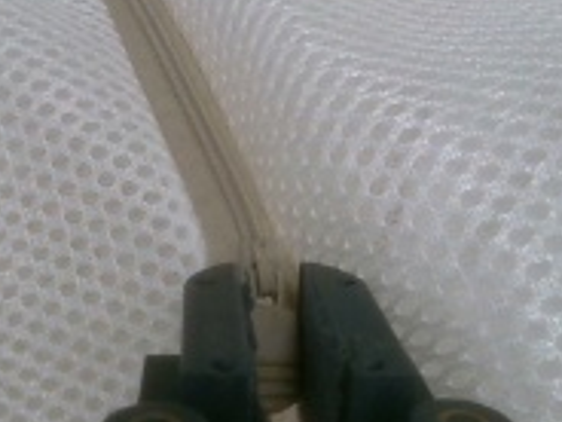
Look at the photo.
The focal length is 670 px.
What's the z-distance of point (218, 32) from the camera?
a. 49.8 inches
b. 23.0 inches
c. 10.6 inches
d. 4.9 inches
d. 4.9 inches
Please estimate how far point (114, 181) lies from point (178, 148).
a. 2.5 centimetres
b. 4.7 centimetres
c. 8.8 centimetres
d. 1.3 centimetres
d. 1.3 centimetres
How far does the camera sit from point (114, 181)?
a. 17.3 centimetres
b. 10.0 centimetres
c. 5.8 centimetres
b. 10.0 centimetres
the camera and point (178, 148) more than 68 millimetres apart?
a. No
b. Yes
b. Yes
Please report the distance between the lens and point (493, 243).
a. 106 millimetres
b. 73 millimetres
a. 106 millimetres
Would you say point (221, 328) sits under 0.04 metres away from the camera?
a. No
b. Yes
a. No
